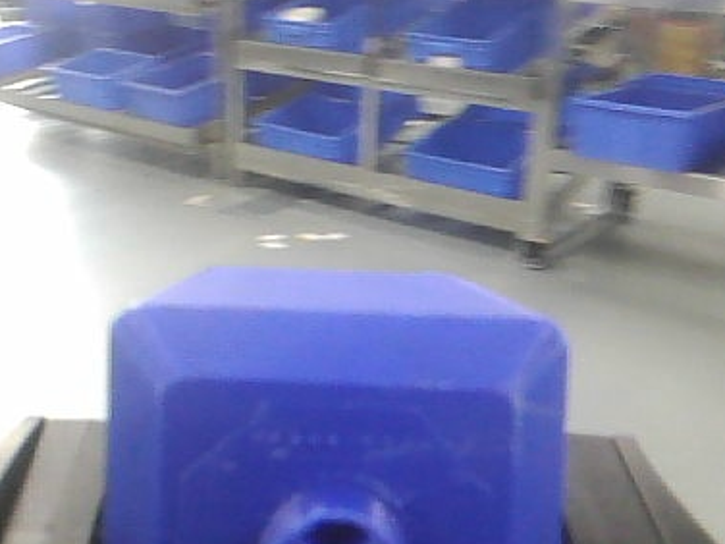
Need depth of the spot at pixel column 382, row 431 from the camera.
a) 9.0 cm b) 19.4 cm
a)
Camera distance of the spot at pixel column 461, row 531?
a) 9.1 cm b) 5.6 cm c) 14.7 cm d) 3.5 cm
a)
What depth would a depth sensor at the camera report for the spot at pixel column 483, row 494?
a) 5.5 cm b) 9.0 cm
b)
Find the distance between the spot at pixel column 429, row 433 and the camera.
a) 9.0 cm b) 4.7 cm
a)
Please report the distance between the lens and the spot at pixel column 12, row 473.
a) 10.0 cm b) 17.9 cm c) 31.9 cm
a)
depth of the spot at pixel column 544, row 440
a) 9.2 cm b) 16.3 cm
a)
